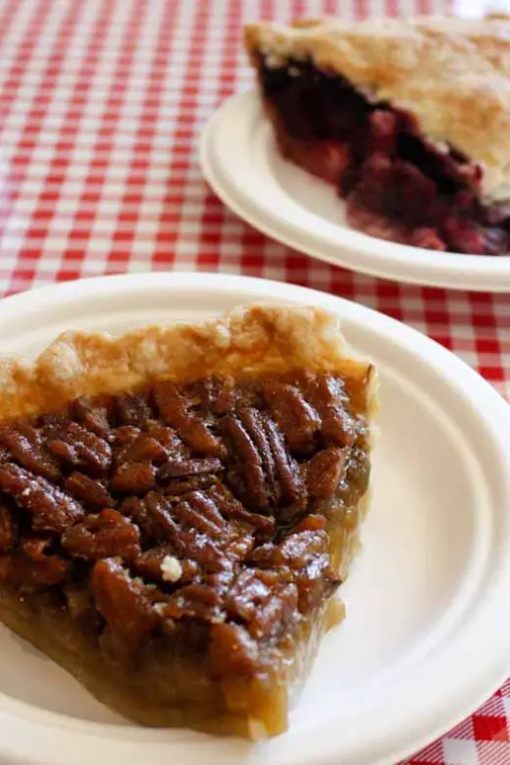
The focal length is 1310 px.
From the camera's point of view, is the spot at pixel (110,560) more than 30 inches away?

No.

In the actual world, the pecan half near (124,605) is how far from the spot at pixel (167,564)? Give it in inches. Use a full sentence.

Measured in 3D, the distance from the pecan half near (124,605) to the spot at pixel (167,564) is 0.6 inches.

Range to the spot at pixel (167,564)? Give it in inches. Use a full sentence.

The camera sees the spot at pixel (167,564) at a depth of 12.5 inches.

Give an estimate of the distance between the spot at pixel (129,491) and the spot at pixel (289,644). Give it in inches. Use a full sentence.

In the real scene, the spot at pixel (129,491) and the spot at pixel (289,644) are separated by 2.4 inches, point to point.

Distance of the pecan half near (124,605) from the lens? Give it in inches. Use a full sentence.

The camera sees the pecan half near (124,605) at a depth of 12.3 inches.

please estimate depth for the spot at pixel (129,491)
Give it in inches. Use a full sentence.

The spot at pixel (129,491) sits 13.4 inches from the camera.

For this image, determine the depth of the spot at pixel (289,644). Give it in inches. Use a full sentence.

The picture puts the spot at pixel (289,644) at a depth of 12.3 inches.

